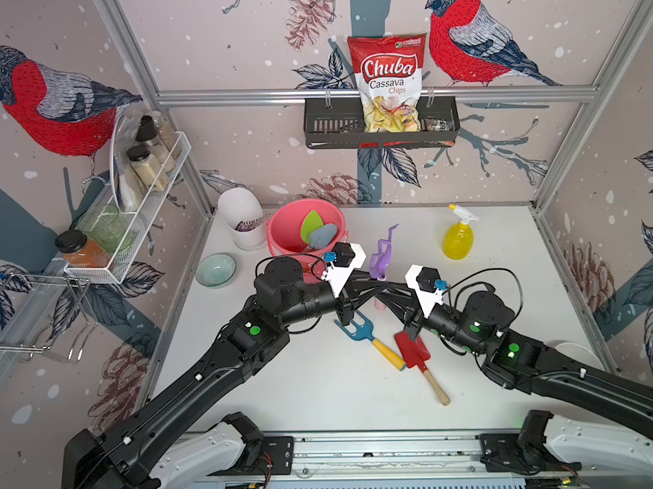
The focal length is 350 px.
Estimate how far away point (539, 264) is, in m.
1.08
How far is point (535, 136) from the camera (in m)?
1.10
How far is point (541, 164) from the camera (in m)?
1.19
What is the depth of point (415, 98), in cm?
87.4
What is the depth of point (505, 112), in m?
1.04
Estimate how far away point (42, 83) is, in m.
0.64
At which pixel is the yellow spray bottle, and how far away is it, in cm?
(459, 237), 102.1 cm
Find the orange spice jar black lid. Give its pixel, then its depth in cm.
(75, 248), 59.8 cm
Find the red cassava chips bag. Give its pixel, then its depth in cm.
(387, 69), 81.5 cm
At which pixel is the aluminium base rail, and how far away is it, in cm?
(389, 468), 73.6 cm
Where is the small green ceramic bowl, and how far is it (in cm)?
(211, 269), 102.9 cm
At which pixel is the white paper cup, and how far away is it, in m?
(240, 209), 1.050 m
